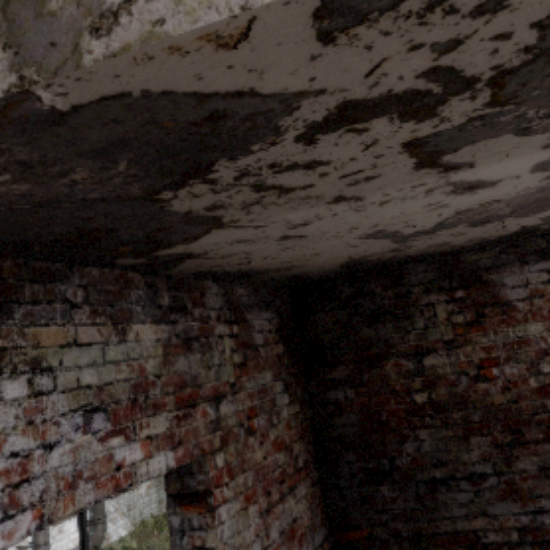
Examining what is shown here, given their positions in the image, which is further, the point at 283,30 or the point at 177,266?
the point at 177,266

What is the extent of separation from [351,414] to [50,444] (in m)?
3.37

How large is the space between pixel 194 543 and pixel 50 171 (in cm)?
286

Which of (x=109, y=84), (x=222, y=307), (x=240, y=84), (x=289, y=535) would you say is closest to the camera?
(x=109, y=84)

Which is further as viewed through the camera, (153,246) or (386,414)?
(386,414)

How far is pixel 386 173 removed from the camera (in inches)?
88.5

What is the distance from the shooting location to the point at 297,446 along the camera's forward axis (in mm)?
5316

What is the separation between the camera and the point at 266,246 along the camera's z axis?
3.39m

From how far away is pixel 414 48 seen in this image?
123cm

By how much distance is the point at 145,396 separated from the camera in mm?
3378

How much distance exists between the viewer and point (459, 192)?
2851 mm

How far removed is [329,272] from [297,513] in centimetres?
173

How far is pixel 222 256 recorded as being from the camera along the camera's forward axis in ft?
11.4

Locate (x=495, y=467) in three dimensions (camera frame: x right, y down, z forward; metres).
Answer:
(1.67, 1.38, 5.28)

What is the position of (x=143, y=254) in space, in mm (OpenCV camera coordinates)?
(-618, -118, 3000)

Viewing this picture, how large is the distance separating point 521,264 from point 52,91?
15.5ft

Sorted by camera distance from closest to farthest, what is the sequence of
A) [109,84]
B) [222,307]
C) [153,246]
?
1. [109,84]
2. [153,246]
3. [222,307]

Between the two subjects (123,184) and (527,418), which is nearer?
(123,184)

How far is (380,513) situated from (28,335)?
3.79m

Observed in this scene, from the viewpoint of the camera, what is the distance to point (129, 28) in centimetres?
105

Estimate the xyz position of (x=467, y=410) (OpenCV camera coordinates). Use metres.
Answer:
(1.51, 0.99, 5.35)

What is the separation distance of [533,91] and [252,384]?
134 inches

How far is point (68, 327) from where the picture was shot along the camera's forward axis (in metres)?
2.88
